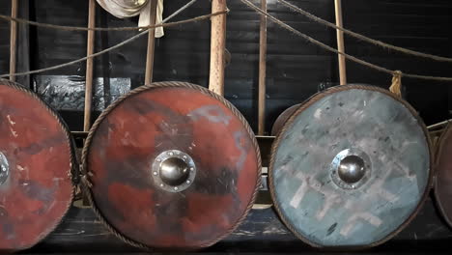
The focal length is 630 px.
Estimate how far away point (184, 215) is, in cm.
308.9
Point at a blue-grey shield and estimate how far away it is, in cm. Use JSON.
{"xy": [351, 166], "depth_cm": 316.2}
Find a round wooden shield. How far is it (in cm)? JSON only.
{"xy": [171, 167], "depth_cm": 305.7}
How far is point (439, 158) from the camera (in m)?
3.246
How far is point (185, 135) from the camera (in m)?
3.086
